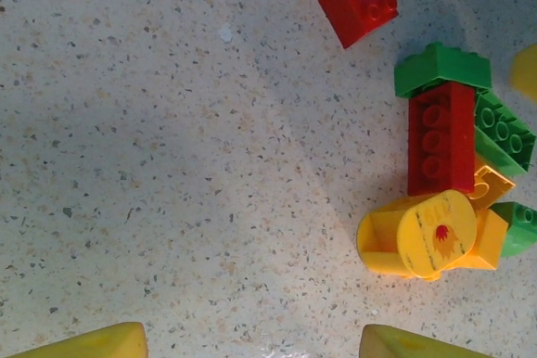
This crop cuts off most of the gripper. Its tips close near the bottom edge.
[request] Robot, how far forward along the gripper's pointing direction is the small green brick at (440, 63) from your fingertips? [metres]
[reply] 0.155 metres
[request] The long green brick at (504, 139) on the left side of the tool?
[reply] no
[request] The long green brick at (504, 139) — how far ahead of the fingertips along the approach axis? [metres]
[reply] 0.167 metres
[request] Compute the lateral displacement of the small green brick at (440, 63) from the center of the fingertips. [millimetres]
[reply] right: 106 millimetres
